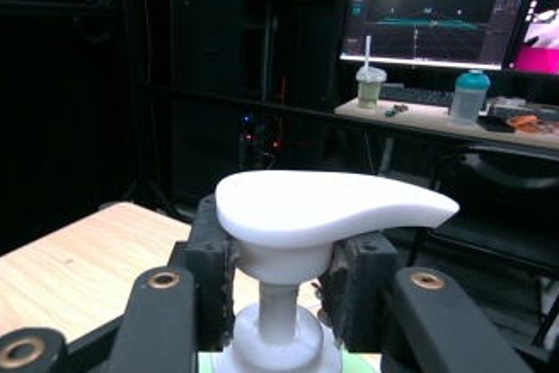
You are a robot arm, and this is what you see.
- teleop here, will the bottle at (x=472, y=82) fit between the pads at 4 centimeters open? (Y/N)
- N
- If I'm looking through this camera, how far away is the bottle at (x=472, y=82) in cm? Reply in plain English.
- About 107.2 centimeters.
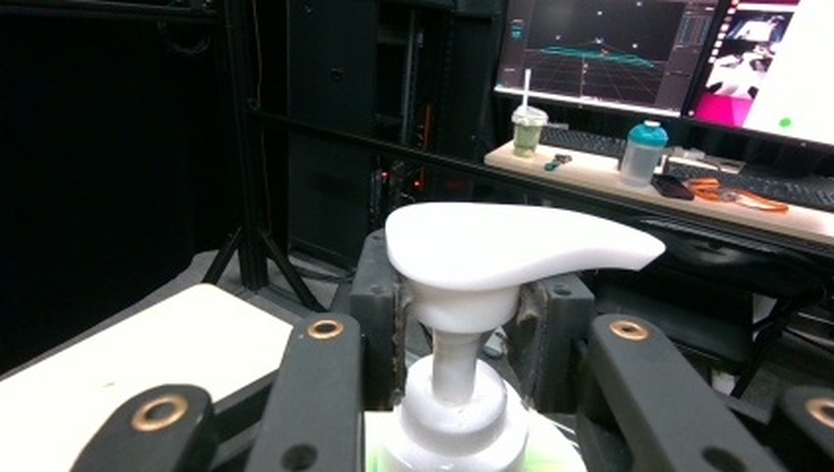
- If I'm looking through this camera, how far away is the bottle at (x=648, y=134) in cm? Reply in plain English.
- About 103.0 centimeters.
